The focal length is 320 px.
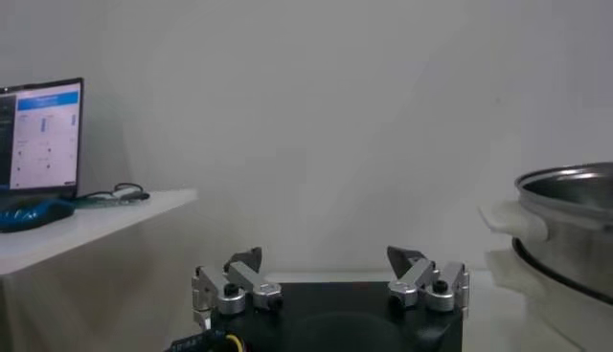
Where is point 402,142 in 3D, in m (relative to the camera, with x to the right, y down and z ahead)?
(0.182, -0.072, 0.616)

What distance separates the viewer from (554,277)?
0.917 ft

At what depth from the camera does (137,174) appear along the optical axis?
2.478 feet

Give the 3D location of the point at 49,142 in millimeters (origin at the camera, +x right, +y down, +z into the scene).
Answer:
(-550, -78, 658)

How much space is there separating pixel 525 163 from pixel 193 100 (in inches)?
26.85

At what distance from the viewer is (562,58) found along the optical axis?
0.539m

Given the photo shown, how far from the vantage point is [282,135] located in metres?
0.664

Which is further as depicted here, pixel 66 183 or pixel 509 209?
pixel 66 183

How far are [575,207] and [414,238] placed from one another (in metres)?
0.402

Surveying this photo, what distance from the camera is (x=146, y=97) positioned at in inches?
28.33

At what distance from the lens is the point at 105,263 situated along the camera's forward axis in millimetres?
809

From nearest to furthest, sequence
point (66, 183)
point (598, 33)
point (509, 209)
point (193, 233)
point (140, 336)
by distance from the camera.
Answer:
point (509, 209) → point (598, 33) → point (66, 183) → point (193, 233) → point (140, 336)

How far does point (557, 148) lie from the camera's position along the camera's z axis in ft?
1.846

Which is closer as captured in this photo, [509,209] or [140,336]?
[509,209]

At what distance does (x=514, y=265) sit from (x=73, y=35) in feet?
3.203

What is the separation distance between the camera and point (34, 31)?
0.756 metres

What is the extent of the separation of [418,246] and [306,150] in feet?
0.994

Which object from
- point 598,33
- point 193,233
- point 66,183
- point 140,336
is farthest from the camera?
point 140,336

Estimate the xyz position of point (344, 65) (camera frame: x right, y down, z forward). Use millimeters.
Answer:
(68, -222, 616)

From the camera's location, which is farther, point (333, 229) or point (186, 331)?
point (186, 331)

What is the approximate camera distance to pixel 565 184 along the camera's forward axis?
0.394 metres

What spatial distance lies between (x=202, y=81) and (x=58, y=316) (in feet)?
2.562

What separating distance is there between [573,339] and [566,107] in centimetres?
44.3
